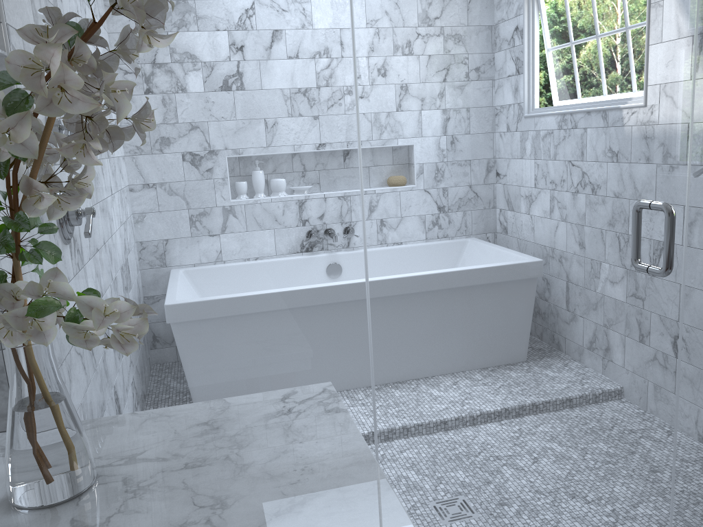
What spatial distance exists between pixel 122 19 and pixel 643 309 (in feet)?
16.5

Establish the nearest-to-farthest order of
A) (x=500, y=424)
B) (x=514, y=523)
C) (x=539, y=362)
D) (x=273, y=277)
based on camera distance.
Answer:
(x=514, y=523) → (x=500, y=424) → (x=539, y=362) → (x=273, y=277)

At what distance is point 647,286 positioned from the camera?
4.08 m

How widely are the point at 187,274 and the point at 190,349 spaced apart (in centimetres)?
95

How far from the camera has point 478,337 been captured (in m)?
4.35

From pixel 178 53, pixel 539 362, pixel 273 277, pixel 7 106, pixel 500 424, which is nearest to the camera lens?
pixel 7 106

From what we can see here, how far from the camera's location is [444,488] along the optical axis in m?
3.32

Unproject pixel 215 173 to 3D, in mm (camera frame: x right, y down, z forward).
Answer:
(-1214, -804, 5425)

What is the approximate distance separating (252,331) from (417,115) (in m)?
2.50

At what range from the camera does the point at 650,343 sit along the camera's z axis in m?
3.98

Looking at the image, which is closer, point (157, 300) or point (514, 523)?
point (514, 523)

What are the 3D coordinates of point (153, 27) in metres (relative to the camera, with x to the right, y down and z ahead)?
(-0.23, -0.27, 0.70)

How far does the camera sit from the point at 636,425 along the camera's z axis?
12.5ft

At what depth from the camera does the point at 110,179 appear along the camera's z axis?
4.90m

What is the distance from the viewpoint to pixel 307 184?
17.9ft

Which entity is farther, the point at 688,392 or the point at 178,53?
the point at 178,53

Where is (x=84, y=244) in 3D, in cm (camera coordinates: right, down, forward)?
(-183, -13, 418)

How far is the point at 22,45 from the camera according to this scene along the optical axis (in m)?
4.13

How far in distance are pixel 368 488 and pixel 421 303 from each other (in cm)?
356

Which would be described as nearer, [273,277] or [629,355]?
[629,355]

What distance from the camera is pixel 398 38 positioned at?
564 centimetres

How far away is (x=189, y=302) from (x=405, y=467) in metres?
2.03

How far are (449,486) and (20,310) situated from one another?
297 centimetres
